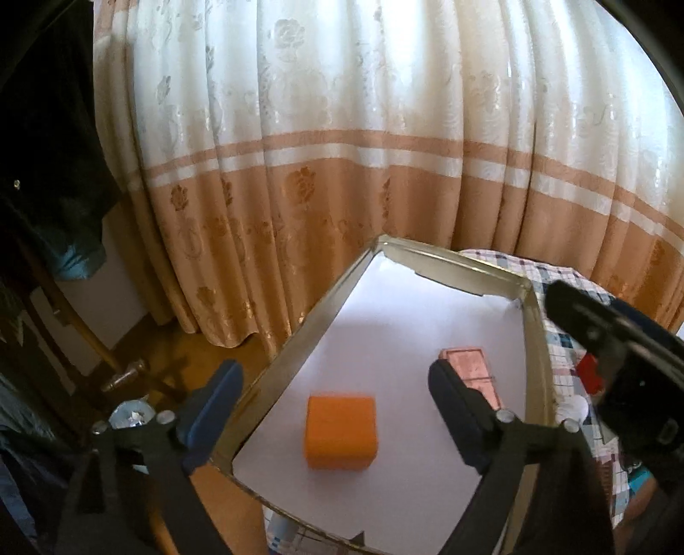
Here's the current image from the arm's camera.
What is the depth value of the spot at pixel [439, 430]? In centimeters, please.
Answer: 15.9
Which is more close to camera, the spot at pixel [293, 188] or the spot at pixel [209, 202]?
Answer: spot at pixel [293, 188]
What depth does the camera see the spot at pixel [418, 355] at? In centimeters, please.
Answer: 21.6
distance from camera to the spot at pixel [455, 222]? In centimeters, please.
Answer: 43.4
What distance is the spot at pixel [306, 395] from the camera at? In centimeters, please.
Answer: 18.5
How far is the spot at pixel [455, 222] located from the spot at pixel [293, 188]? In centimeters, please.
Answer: 32.7
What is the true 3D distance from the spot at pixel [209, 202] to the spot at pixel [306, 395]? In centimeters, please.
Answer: 65.9
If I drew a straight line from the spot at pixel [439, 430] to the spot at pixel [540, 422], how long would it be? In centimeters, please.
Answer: 7.9
